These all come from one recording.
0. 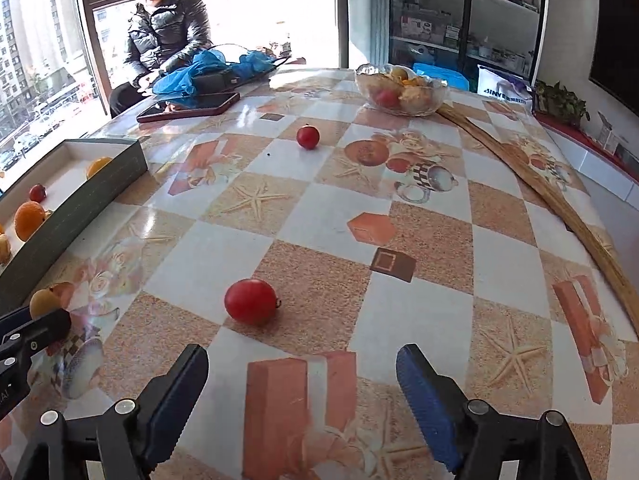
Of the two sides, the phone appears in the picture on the left.
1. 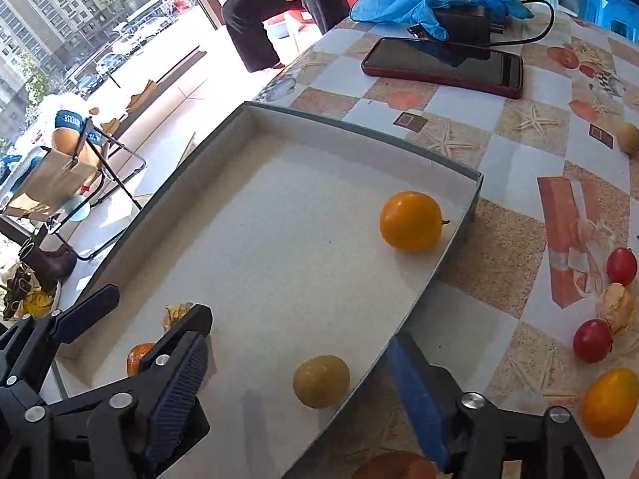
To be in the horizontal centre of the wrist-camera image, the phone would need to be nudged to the left.
